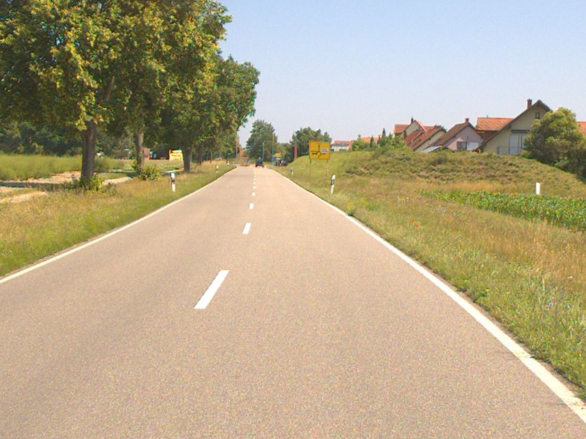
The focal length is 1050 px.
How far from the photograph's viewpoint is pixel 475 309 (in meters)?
11.1

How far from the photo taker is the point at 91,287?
531 inches

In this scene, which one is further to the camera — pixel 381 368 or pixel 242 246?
pixel 242 246

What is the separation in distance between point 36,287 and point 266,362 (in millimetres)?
6084

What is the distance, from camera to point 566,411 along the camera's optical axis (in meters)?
6.52

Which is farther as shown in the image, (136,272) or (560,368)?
(136,272)

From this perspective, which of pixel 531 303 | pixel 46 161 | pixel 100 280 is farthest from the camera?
pixel 46 161

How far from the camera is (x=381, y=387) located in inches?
287

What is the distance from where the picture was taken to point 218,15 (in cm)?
3879

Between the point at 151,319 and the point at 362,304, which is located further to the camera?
the point at 362,304

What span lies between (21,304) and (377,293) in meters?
4.05

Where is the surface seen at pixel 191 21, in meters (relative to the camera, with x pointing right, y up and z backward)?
(-3.66, 6.77, -37.83)

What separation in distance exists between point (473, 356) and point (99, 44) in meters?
28.3

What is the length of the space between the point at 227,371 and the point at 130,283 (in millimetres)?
6136

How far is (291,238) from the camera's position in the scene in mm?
21712

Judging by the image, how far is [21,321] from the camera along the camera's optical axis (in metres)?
10.6

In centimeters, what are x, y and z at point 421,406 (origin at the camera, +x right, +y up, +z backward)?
(82, -113, -671)

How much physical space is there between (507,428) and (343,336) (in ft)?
11.1

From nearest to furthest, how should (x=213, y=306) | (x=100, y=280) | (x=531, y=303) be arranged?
(x=531, y=303) < (x=213, y=306) < (x=100, y=280)

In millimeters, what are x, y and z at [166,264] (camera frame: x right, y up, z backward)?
(-1920, -652, -16236)

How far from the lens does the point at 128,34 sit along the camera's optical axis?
120ft

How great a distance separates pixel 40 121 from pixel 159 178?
21.7 metres

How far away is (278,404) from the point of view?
270 inches
